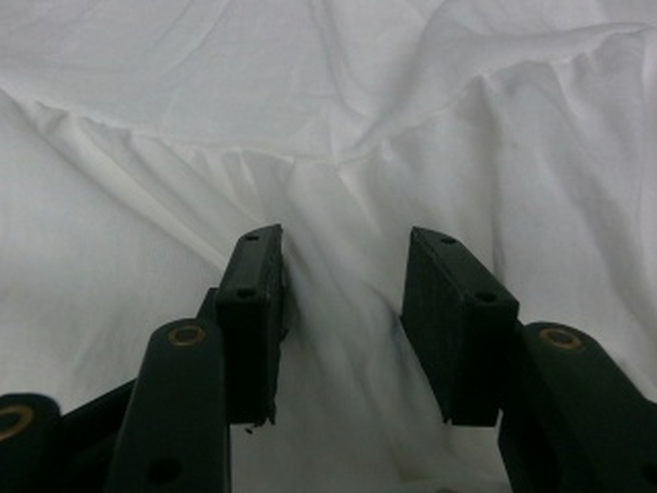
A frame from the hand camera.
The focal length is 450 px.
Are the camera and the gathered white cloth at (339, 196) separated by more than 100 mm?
yes
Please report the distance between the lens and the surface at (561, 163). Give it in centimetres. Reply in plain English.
The depth of the surface at (561, 163) is 13.5 cm.
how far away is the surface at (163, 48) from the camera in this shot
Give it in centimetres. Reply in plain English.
In this image, the depth of the surface at (163, 48) is roughly 16.8 cm.
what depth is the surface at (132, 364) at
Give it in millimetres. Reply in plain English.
The estimated depth of the surface at (132, 364) from the camera is 105 mm.
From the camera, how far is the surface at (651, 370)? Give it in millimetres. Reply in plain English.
In camera coordinates, the surface at (651, 370) has a depth of 107 mm.
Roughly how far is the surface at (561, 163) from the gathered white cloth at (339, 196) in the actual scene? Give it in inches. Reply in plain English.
The distance of the surface at (561, 163) from the gathered white cloth at (339, 196) is about 2.6 in.
